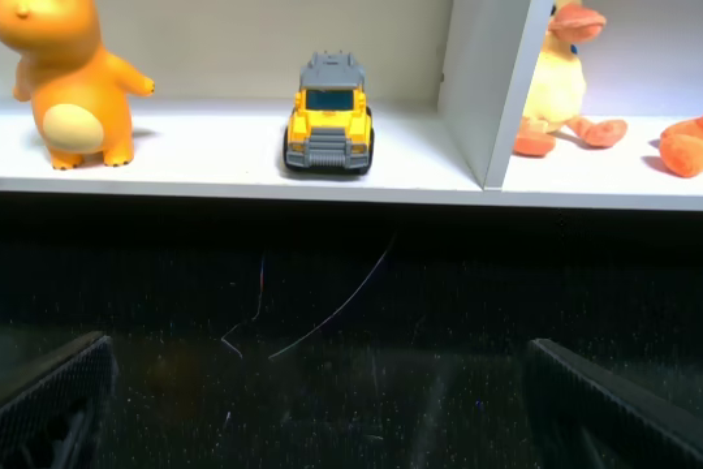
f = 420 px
[request] gripper aperture needed for the yellow toy truck? (Unit: cm) A rough figure will do.
[reply] 6
[request] Measure the yellow toy truck for me, longest side. (Unit: cm) A rough figure will do.
[reply] 8
[request] How far away from the viewer does the yellow toy truck sit? (Unit: cm) A rough figure will do.
[reply] 28
